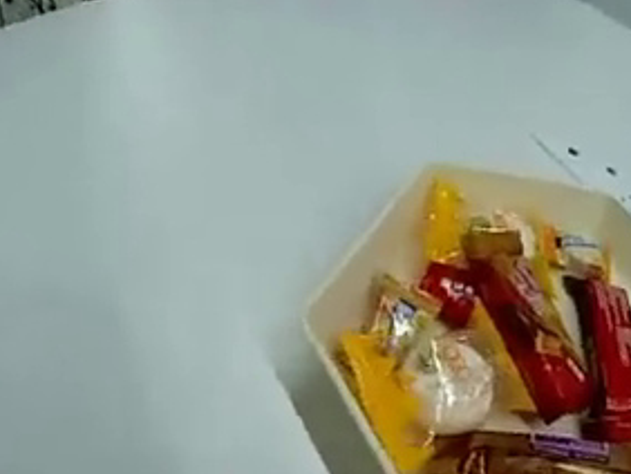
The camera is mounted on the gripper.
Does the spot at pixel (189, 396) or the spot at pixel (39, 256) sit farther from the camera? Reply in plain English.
The spot at pixel (39, 256) is further.
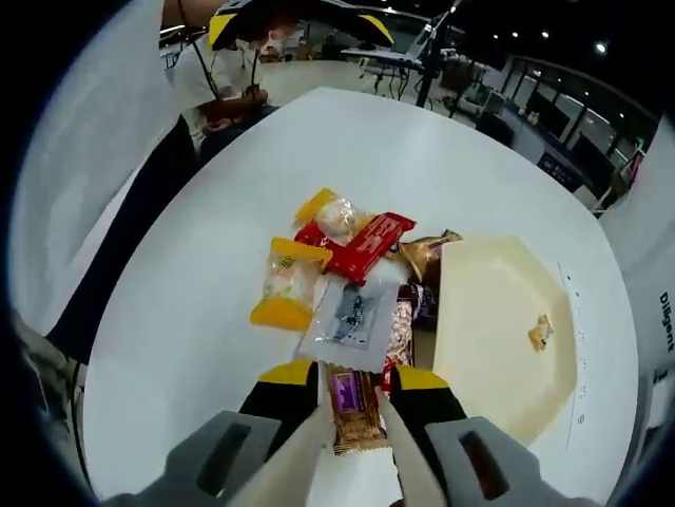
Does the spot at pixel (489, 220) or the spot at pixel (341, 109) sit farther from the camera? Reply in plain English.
The spot at pixel (341, 109) is further.
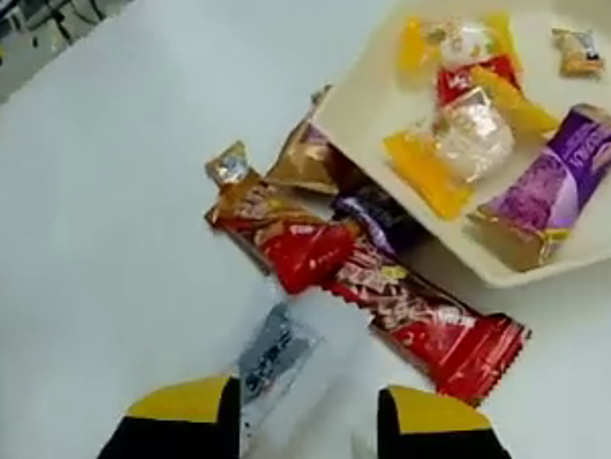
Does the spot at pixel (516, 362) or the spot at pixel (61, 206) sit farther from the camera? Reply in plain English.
The spot at pixel (61, 206) is further.
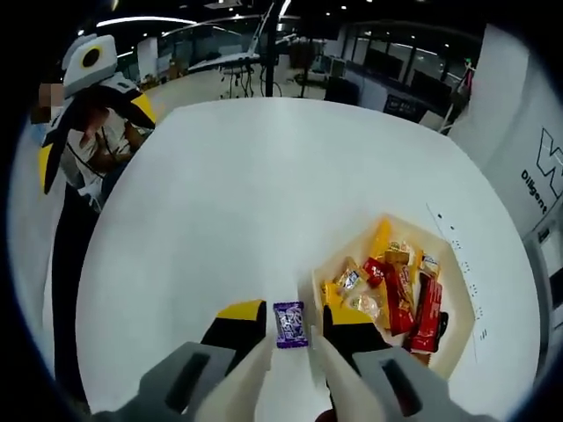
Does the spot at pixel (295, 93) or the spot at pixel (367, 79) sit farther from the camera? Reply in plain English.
The spot at pixel (295, 93) is further.
